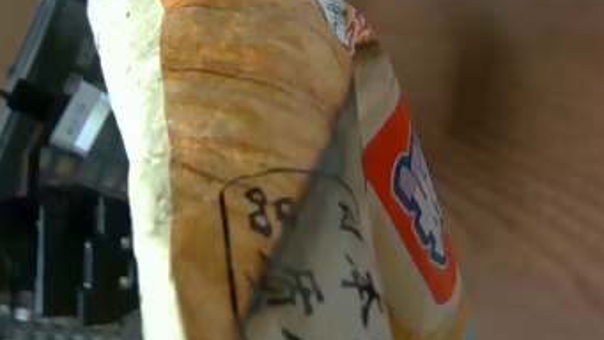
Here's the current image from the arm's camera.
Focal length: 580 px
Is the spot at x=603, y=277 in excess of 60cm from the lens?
no
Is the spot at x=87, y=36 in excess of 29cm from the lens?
yes
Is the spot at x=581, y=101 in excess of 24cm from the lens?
yes
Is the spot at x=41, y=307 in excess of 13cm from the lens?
yes
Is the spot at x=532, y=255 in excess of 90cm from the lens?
no
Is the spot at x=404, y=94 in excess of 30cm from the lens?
yes
